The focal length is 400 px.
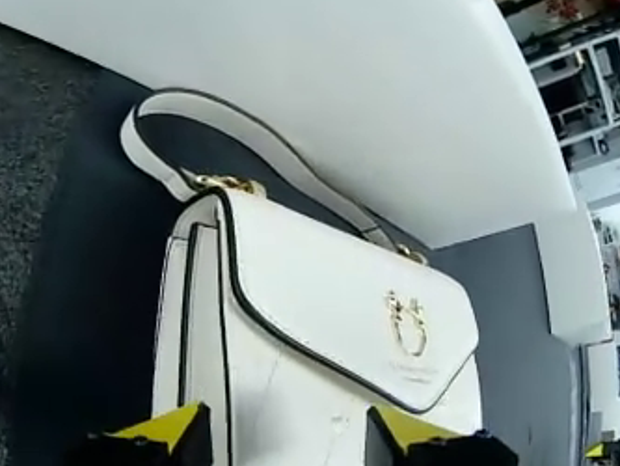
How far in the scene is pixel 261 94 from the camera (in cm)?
18.6

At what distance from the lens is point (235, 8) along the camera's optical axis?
0.459ft

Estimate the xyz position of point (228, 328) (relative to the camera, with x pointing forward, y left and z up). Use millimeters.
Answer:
(116, 25, -29)

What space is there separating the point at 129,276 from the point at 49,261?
0.037m

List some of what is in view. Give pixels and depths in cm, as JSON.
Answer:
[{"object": "strap", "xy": [282, 159], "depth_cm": 23.2}]

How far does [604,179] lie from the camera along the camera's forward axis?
376.6cm

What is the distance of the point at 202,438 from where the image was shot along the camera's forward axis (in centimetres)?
9.1

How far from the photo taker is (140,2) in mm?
134

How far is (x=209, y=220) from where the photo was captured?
139 mm

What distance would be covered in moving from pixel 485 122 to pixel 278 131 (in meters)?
0.113

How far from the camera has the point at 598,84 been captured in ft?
9.389

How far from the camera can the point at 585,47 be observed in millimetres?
2268

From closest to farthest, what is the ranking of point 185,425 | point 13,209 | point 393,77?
1. point 185,425
2. point 13,209
3. point 393,77

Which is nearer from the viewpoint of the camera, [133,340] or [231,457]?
[231,457]

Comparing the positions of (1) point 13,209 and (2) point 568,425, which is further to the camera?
(2) point 568,425

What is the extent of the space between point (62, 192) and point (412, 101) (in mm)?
169

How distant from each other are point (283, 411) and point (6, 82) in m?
0.187

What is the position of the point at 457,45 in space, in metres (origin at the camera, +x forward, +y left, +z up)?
(0.154, -0.066, 0.085)
